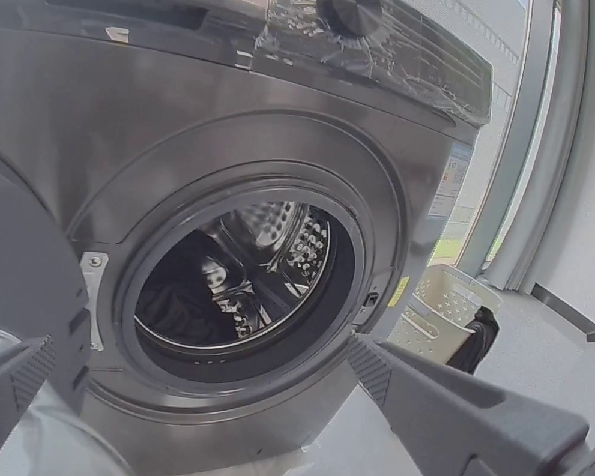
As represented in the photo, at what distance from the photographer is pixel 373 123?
320 mm

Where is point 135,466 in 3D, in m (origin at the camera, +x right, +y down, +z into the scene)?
(-0.249, 0.424, 0.450)

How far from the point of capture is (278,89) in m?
0.247

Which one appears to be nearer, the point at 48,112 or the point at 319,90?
the point at 48,112

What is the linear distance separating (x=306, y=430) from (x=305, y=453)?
131 mm

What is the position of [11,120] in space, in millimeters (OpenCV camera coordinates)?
(-200, -80, 148)

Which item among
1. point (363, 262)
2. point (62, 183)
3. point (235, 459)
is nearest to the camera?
point (62, 183)

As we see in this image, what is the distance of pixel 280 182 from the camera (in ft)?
0.989

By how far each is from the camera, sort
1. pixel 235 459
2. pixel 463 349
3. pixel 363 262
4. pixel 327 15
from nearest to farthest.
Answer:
pixel 327 15, pixel 363 262, pixel 235 459, pixel 463 349

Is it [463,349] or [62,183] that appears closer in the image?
[62,183]

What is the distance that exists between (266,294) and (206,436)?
307mm

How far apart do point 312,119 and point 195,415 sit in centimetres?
43.9

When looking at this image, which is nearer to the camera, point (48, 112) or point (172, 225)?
point (48, 112)

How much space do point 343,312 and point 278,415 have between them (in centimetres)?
23.7

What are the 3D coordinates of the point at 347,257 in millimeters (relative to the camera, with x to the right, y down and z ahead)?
(68, 27, 442)

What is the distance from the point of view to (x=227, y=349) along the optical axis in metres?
0.494

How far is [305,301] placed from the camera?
0.532 metres

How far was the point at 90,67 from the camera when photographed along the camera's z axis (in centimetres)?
16.2

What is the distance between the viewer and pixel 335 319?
47.2cm

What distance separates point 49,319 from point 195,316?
1.516 ft

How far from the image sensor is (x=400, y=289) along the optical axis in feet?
1.672

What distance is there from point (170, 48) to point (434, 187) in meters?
0.378

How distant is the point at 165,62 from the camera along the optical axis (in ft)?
0.619
